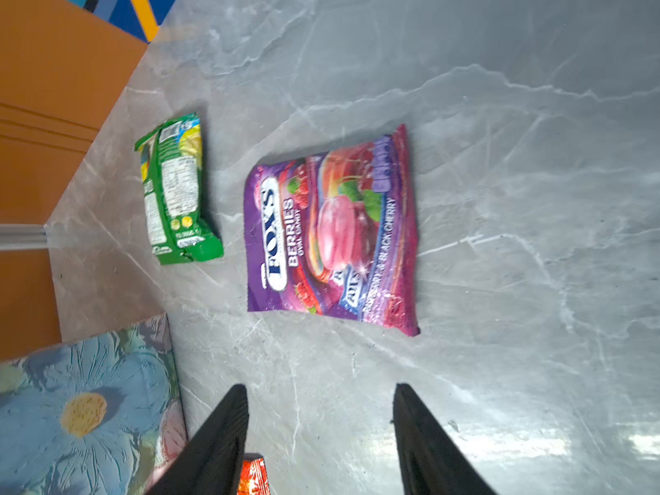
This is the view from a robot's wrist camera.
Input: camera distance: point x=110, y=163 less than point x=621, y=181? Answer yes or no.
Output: no
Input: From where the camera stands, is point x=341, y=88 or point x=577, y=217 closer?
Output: point x=577, y=217
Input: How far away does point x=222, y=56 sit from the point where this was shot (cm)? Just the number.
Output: 30.7
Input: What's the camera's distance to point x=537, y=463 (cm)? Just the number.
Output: 17.5
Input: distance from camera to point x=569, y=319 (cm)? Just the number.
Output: 16.4
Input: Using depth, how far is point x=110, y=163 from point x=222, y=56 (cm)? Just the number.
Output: 31.4
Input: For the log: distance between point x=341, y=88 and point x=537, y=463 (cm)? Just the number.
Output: 27.8
